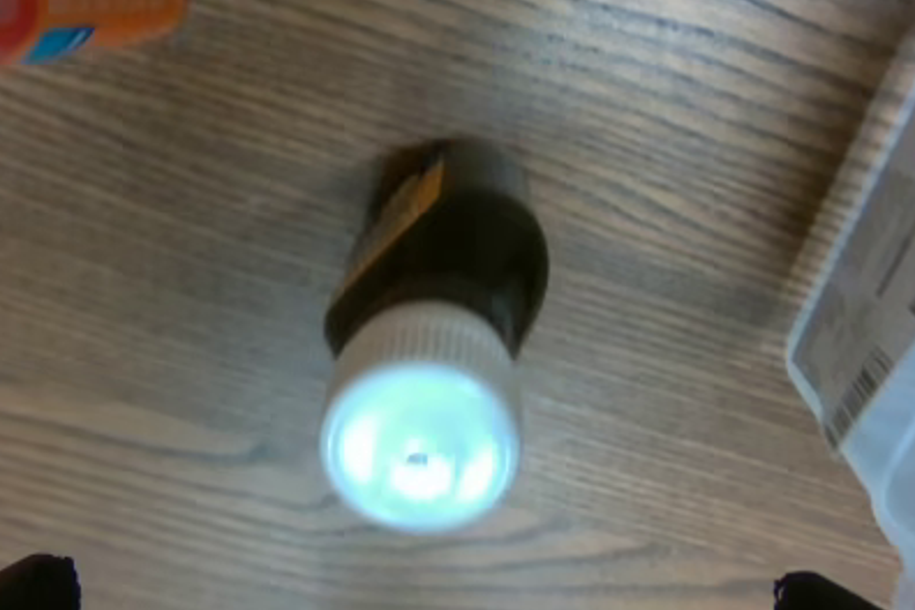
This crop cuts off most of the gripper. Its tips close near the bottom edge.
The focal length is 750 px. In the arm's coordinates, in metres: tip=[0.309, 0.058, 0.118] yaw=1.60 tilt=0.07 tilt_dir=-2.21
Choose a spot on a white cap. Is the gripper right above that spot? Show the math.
White cap: pixel (421, 428)
Spot straight below the gripper: (421, 522)
Gap right in the picture ≈ -0.001 m
Gap up in the picture ≈ 0.016 m
Picture right, in the arm's axes = (cos(yaw), sin(yaw)) = (cos(1.60), sin(1.60)) = (-0.029, 1.000)
Picture up, in the arm's axes = (-sin(yaw), cos(yaw)) = (-1.000, -0.029)
Move = gap right × picture right + gap up × picture up = -0.001 × (-0.029, 1.000) + 0.016 × (-1.000, -0.029) = (-0.016, -0.001) m
Goal = tip + move = (0.309, 0.058) + (-0.016, -0.001) = (0.293, 0.057) m
Distance to move = √((-0.016)² + (-0.001)²) = 0.016 m
Lined up (within 0.02 m)? 0.016 < 0.02, so yes
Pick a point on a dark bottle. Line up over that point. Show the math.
Dark bottle: pixel (435, 306)
Spot straight below the gripper: (421, 522)
Gap right in the picture ≈ 0.001 m
Gap up in the picture ≈ 0.029 m
Picture right, in the arm's axes = (cos(yaw), sin(yaw)) = (cos(1.60), sin(1.60)) = (-0.029, 1.000)
Picture up, in the arm's axes = (-sin(yaw), cos(yaw)) = (-1.000, -0.029)
Move = gap right × picture right + gap up × picture up = 0.001 × (-0.029, 1.000) + 0.029 × (-1.000, -0.029) = (-0.029, 0.000) m
Goal = tip + move = (0.309, 0.058) + (-0.029, 0.000) = (0.280, 0.058) m
Distance to move = √((-0.029)² + 0.000²) = 0.029 m
Lined up already (within 0.02 m)? 0.029 ≥ 0.02, so no
